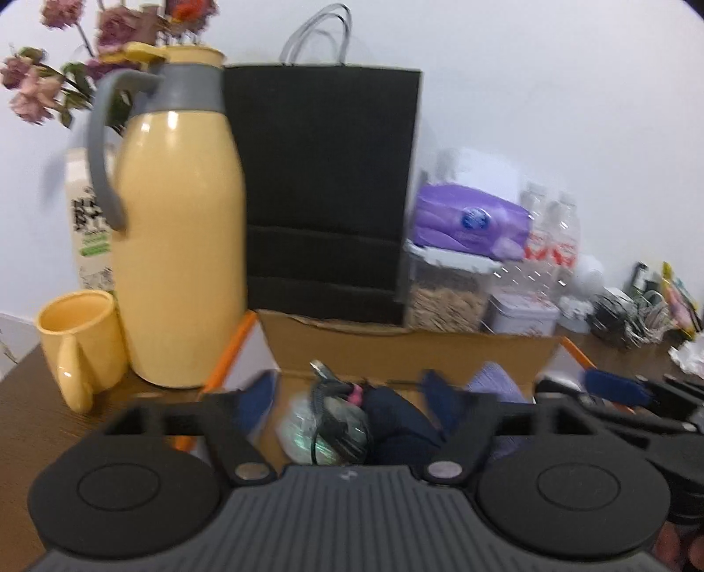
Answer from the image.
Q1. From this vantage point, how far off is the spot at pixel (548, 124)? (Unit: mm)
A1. roughly 412 mm

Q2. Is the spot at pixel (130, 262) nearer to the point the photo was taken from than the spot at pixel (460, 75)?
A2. yes

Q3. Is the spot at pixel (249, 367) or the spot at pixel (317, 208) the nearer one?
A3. the spot at pixel (249, 367)

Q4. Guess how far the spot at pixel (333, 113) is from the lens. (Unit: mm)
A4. roughly 323 mm

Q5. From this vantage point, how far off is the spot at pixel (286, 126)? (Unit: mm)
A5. roughly 332 mm

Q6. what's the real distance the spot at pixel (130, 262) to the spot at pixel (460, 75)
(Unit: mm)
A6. roughly 484 mm

